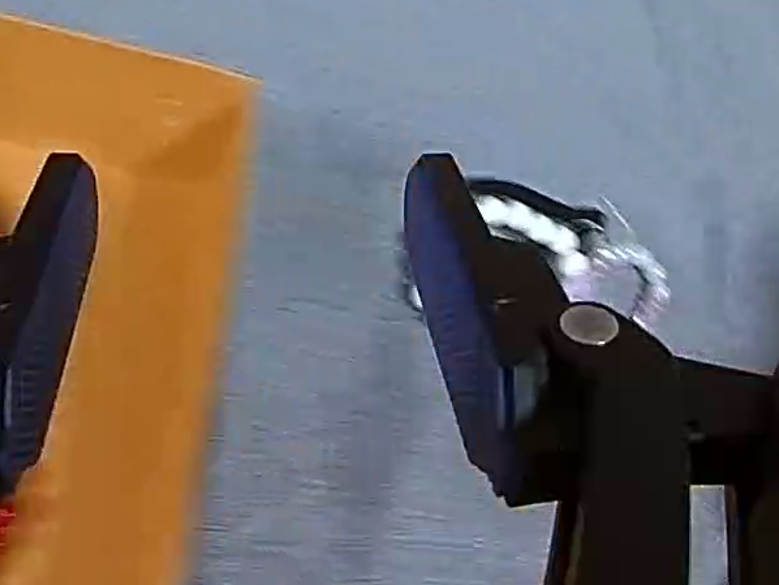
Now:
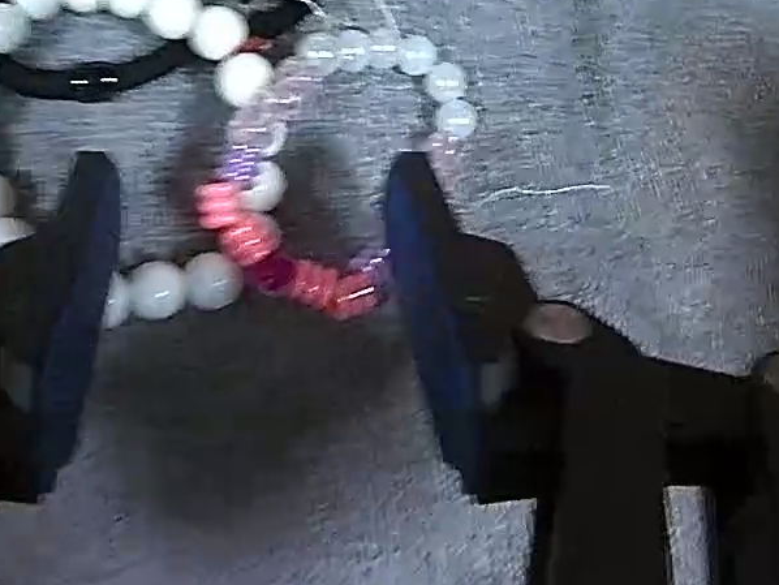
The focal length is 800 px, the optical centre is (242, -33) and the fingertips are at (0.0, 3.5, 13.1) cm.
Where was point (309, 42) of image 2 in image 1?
[601, 248]
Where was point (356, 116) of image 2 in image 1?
[612, 287]
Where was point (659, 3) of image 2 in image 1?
[758, 234]
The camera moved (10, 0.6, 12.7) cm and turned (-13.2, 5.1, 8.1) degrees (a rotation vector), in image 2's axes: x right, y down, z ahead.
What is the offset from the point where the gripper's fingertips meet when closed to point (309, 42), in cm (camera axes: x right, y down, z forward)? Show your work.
Same point in image 1: (601, 248)
Lens distortion: too large to triangulate
Estimated depth ≈ 14.4 cm
Right of the camera = (x − centre x) × depth / focal length = (309 − 242) × 14.4 / 800 = 1.2 cm
Down from the camera = (y − centre y) × depth / focal length = (42 − (-33)) × 14.4 / 800 = 1.4 cm
Offset = (right, down, depth) − fingertips = (1.2, 1.4, 14.4) − (0.0, 3.5, 13.1) = (1.2, -2.1, 1.3) cm
Is that point where the fingertips would close? no
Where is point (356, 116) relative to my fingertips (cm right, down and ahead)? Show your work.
Same point in image 1: (612, 287)
Lens distortion: too large to triangulate
Estimated depth ≈ 14.7 cm
Right of the camera = (x − centre x) × depth / focal length = (356 − 242) × 14.7 / 800 = 2.1 cm
Down from the camera = (y − centre y) × depth / focal length = (116 − (-33)) × 14.7 / 800 = 2.7 cm
Offset = (right, down, depth) − fingertips = (2.1, 2.7, 14.7) − (0.0, 3.5, 13.1) = (2.1, -0.8, 1.6) cm
Is that point where the fingertips would close? no
